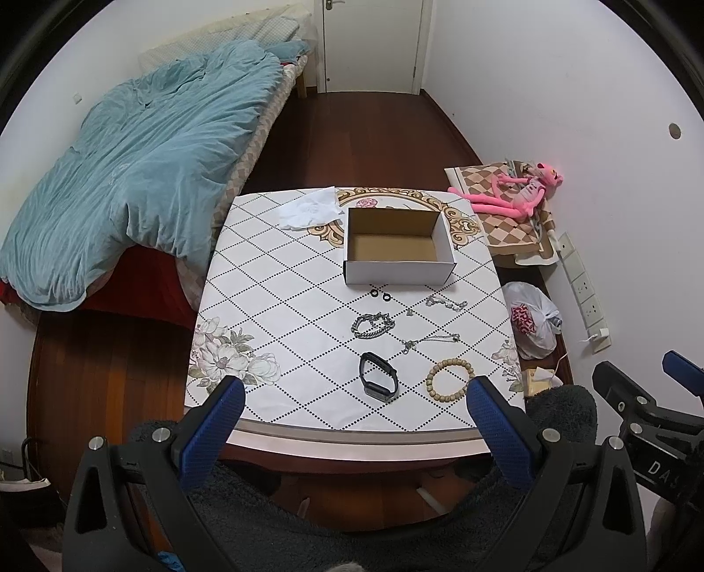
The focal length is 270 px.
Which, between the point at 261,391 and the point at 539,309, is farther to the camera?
the point at 539,309

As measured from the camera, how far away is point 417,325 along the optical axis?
437 mm

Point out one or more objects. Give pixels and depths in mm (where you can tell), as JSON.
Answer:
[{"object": "wooden bead bracelet", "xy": [449, 379]}, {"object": "fine necklace", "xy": [429, 341]}, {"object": "cardboard box", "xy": [398, 246], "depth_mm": 509}, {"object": "heavy silver chain bracelet", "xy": [373, 327]}, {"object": "thin silver bracelet", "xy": [447, 303]}, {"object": "table", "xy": [247, 263], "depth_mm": 489}]

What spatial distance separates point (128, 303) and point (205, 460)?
0.81 metres

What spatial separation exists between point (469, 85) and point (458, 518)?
1.94m

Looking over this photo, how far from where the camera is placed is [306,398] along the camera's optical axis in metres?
0.38

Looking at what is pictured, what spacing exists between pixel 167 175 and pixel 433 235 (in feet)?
1.83

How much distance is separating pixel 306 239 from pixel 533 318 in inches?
28.42

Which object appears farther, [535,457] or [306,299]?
[306,299]

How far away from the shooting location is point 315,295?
1.506 feet

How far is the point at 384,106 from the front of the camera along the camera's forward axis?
1768 millimetres

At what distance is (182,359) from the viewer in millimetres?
821

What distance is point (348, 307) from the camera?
450 mm

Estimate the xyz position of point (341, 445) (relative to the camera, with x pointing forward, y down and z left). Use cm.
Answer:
(34.7, 21.0, 1.7)

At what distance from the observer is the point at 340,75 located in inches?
69.61

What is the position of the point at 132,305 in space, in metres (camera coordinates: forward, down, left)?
(0.605, 0.019, 0.658)

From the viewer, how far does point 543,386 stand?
70.7 centimetres
